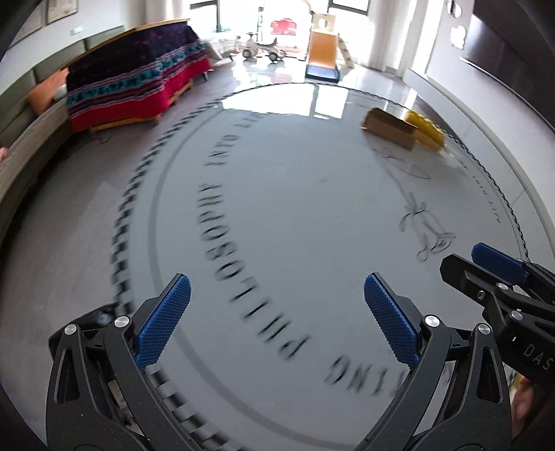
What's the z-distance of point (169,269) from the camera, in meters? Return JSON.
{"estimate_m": 0.184}
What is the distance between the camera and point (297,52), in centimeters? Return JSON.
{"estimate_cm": 226.9}
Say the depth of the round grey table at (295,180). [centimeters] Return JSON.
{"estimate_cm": 26.3}
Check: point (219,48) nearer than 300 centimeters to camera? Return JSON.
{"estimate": true}
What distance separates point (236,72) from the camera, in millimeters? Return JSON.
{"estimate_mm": 1819}
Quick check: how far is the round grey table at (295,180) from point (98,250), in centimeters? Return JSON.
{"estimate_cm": 82.6}
